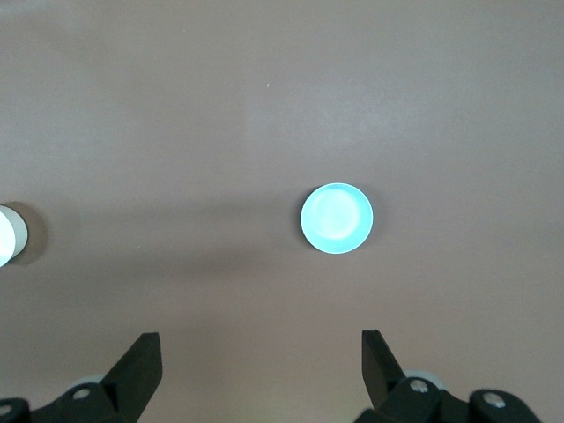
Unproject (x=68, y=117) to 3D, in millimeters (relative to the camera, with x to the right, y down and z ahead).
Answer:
(-381, -168, 596)

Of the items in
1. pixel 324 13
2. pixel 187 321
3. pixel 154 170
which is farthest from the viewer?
pixel 187 321

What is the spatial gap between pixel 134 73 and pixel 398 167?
48.6 cm

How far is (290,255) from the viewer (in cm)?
62.8

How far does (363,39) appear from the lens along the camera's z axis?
0.563m

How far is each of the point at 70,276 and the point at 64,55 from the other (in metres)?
0.396

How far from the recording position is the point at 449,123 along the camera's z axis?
0.583 meters

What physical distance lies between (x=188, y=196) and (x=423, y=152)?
0.423 meters

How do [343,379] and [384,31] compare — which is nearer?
[384,31]

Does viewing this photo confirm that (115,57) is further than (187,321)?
No

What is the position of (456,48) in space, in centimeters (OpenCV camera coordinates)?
(28.8, -27.3, 56.3)

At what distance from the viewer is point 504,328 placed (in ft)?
2.105

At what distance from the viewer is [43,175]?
612 millimetres

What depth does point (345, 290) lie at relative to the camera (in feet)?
2.089

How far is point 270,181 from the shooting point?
1.991 ft

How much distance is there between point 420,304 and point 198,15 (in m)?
0.645

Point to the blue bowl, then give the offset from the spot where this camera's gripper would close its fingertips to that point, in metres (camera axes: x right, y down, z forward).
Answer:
(337, 219), offset (0.104, -0.047, 0.442)

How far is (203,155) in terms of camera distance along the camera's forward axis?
60.1cm
